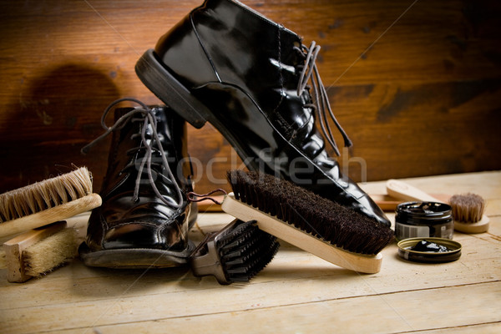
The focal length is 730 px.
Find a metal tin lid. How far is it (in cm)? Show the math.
Position in the image: (429, 255)
Edges: (398, 250), (460, 251)
Span in pixels = sqrt((460 - 398)**2 + (251 - 250)**2) = 62 px
True span ~ 6.4 cm
Distance from the camera = focal length * true span / span in pixels = 730 * 6.4 / 62 = 75.4 cm
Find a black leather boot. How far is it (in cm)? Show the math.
Position in the image: (144, 194)
Edges: (132, 265), (155, 107)
Span in pixels = sqrt((155 - 132)**2 + (265 - 107)**2) = 160 px
True span ~ 17.2 cm
Distance from the camera = focal length * true span / span in pixels = 730 * 17.2 / 160 = 78.5 cm
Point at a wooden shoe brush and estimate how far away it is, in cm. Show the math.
Position in the image: (307, 220)
Edges: (227, 175), (381, 254)
Span in pixels = sqrt((381 - 227)**2 + (254 - 175)**2) = 173 px
True span ~ 17.3 cm
Distance from the camera = focal length * true span / span in pixels = 730 * 17.3 / 173 = 73.0 cm
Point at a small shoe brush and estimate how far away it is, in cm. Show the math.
Position in the image: (457, 202)
Edges: (387, 183), (488, 220)
Span in pixels = sqrt((488 - 387)**2 + (220 - 183)**2) = 108 px
True span ~ 12.8 cm
Distance from the camera = focal length * true span / span in pixels = 730 * 12.8 / 108 = 86.5 cm
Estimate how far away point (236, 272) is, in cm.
70.4
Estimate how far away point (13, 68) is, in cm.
98.8
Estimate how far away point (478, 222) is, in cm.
86.2
